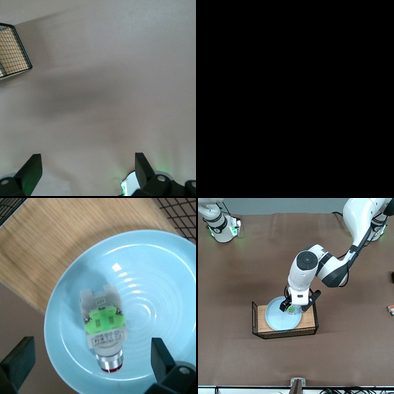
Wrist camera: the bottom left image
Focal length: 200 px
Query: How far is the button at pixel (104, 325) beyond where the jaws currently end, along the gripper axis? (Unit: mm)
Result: 11 millimetres
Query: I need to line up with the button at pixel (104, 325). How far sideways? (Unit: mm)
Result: 10 millimetres to the right
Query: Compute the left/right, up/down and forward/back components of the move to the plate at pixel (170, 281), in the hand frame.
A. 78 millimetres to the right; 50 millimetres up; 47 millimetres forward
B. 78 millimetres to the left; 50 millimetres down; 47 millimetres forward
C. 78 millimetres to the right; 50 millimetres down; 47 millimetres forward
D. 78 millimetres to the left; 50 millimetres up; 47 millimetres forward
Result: A
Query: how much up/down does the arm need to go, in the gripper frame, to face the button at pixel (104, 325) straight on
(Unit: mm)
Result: 16 millimetres up
